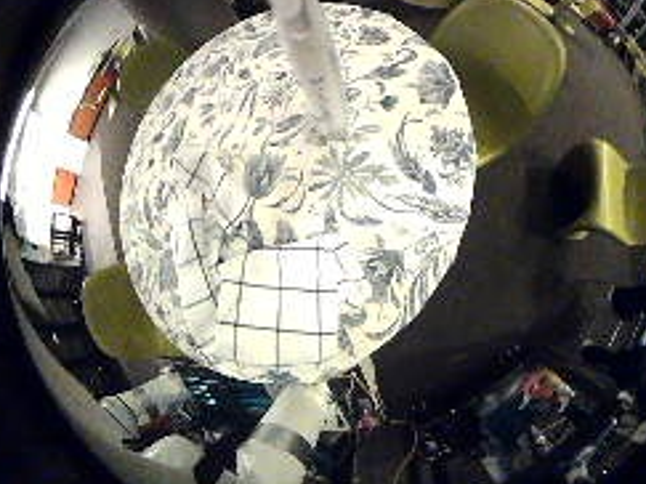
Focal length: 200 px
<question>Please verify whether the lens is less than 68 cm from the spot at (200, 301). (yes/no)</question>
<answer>Yes.</answer>
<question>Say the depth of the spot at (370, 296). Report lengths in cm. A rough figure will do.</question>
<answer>28 cm.</answer>
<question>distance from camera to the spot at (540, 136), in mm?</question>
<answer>716 mm.</answer>
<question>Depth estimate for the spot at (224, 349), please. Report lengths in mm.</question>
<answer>248 mm.</answer>
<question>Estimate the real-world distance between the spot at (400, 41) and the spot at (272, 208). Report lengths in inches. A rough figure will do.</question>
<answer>16 in.</answer>
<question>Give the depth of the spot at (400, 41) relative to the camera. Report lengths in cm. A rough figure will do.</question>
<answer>25 cm.</answer>
